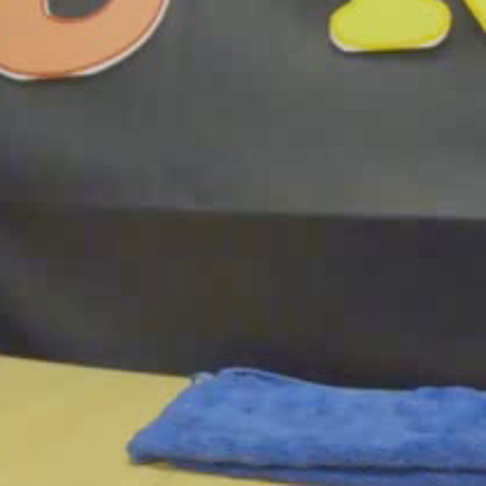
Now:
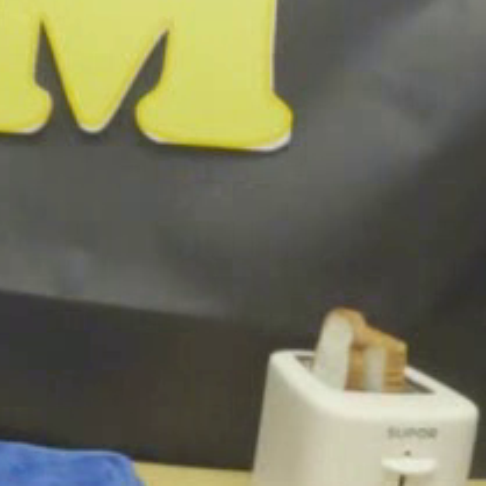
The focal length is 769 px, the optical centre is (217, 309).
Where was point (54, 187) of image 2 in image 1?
[468, 102]
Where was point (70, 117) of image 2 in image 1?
[475, 25]
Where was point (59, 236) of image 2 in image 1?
out of view
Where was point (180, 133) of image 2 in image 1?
out of view
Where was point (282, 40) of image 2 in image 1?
out of view
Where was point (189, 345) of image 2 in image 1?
out of view
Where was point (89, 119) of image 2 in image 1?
out of view
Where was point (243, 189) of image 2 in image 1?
out of view
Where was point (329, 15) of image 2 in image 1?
out of view
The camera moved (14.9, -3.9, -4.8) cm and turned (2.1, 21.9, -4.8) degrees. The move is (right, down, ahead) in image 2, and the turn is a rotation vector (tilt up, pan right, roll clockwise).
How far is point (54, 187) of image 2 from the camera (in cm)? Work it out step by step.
Match in image 1: (468, 102)
Lens distortion: too large to triangulate
Depth by eye ≈ 74.1 cm
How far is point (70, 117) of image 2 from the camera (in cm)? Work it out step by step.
Match in image 1: (475, 25)
Lens distortion: too large to triangulate
Depth by eye ≈ 73.2 cm
